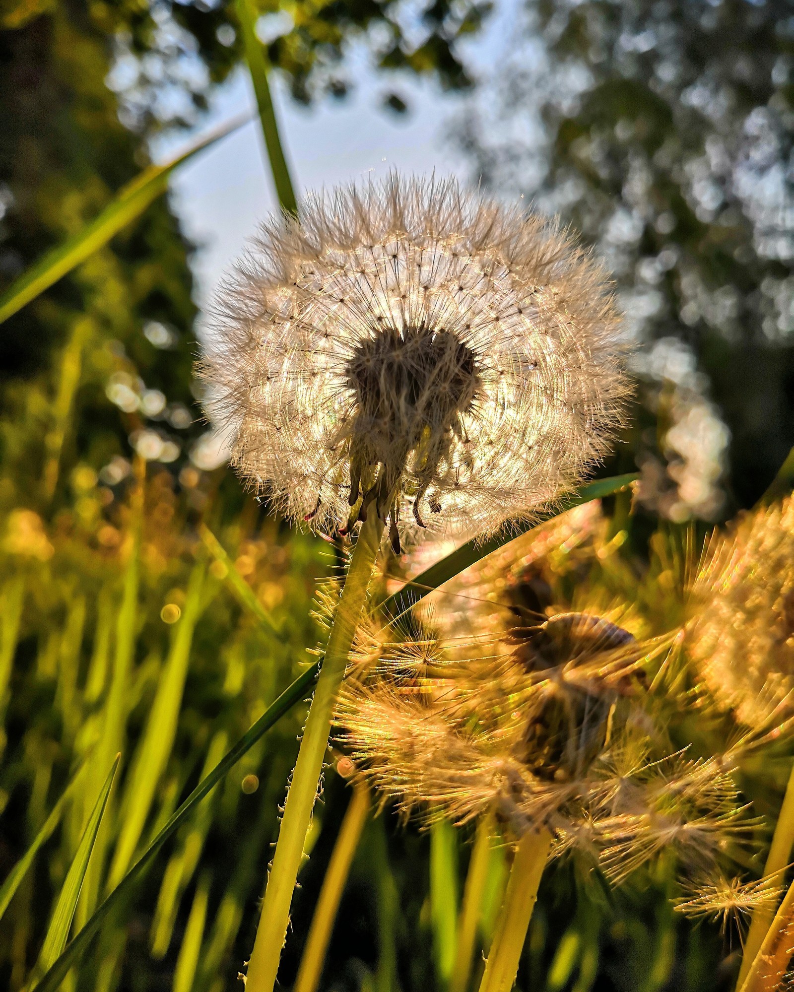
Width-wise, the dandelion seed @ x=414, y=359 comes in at 4.5cm.
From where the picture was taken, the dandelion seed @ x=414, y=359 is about 13.5cm away.
